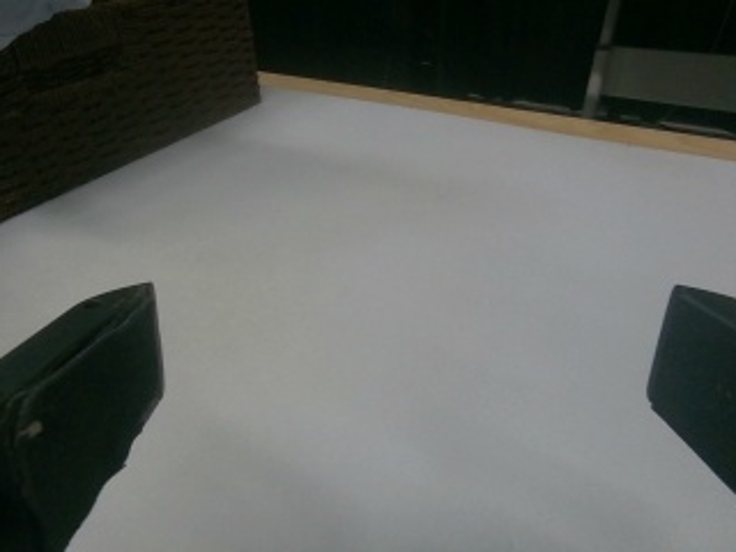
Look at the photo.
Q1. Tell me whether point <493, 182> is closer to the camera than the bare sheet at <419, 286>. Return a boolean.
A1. false

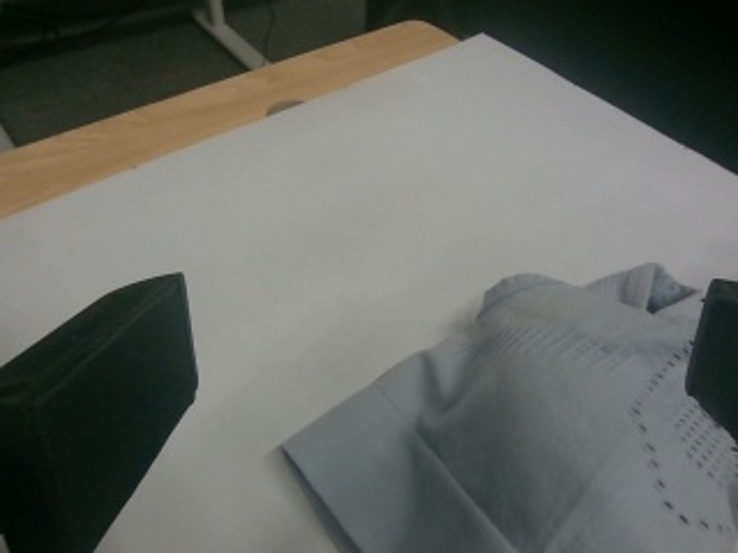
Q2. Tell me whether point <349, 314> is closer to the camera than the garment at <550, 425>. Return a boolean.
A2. false

